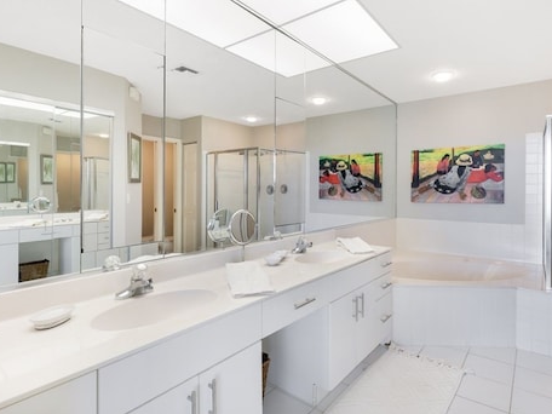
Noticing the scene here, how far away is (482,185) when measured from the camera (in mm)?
2884

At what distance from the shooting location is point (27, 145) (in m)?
1.24

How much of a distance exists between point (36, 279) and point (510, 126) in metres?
3.74

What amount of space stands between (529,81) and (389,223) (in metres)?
2.00

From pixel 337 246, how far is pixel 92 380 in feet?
6.20

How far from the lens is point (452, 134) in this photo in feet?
9.98

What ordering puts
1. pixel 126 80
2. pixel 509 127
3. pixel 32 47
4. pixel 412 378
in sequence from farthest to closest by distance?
pixel 509 127, pixel 412 378, pixel 126 80, pixel 32 47

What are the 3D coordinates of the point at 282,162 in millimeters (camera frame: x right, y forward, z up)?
(72, 2318, 353)

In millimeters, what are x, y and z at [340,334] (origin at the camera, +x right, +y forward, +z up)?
(412, 1827, -774)

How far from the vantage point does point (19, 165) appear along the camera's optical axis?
1225 mm

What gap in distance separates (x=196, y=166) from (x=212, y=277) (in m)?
0.63

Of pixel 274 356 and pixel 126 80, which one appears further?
pixel 274 356

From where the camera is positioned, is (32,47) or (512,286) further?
(512,286)

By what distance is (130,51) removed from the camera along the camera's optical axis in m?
1.47

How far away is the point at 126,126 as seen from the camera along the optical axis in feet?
4.91

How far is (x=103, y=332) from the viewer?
1.05m

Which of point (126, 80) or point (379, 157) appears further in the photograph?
point (379, 157)

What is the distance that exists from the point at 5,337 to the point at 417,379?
2162 mm

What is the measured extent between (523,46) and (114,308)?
9.89 feet

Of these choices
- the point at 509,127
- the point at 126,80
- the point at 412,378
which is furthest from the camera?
the point at 509,127

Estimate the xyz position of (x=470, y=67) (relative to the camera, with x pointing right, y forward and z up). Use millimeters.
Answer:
(1701, 2327, 1222)

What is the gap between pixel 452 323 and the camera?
2361mm

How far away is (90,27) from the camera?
1.34 m
